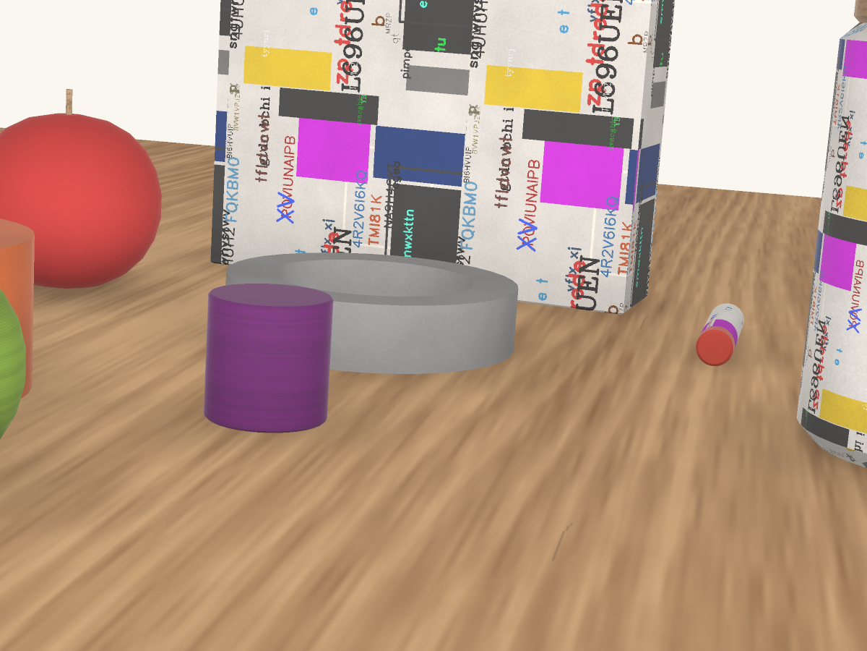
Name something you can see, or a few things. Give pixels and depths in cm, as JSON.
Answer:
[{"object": "marker", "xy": [719, 335], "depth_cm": 59.8}]

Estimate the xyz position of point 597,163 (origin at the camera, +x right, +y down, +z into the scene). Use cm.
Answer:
(6.9, -6.8, 68.3)

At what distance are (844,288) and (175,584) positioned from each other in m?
0.225

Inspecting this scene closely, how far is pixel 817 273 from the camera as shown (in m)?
0.489

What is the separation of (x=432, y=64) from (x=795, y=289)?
21.9cm

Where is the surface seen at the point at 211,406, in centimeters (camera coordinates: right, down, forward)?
(-6.6, 2.4, 47.7)

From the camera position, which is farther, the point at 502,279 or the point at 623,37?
the point at 623,37

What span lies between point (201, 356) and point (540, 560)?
0.708 ft

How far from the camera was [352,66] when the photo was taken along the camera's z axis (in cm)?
71.2

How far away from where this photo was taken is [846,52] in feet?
1.550

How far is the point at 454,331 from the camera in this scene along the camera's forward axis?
560mm

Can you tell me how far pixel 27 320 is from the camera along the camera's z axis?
490 mm

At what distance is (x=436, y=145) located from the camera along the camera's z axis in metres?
0.705

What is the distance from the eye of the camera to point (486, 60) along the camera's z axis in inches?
27.21

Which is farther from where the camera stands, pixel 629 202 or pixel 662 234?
pixel 662 234

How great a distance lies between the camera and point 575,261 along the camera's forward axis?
69.3cm

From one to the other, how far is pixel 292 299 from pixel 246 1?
0.286 meters

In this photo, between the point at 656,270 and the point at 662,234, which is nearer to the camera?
the point at 656,270
